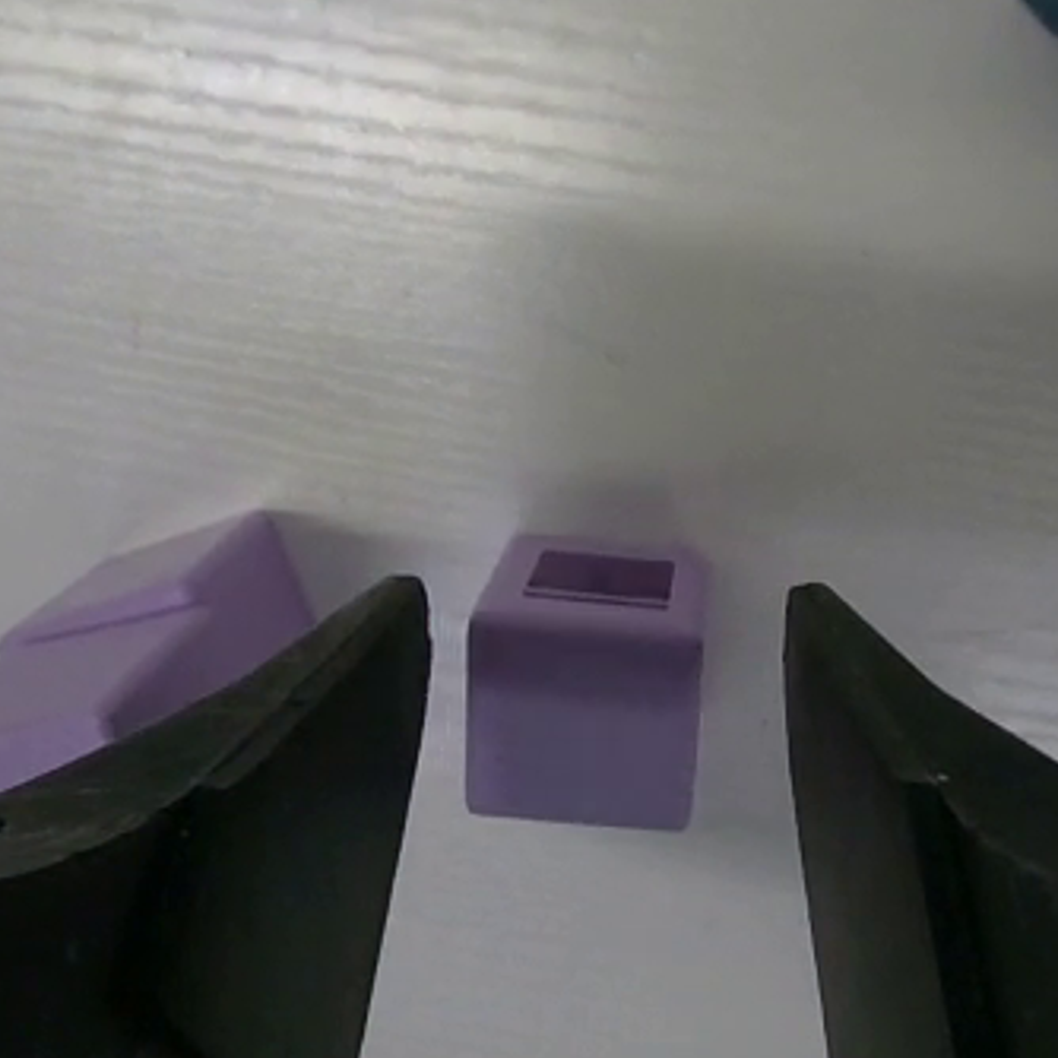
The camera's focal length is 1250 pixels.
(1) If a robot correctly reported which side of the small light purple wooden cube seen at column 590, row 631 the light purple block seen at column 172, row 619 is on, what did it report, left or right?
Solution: left
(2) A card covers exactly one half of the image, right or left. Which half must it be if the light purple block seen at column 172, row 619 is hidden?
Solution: left
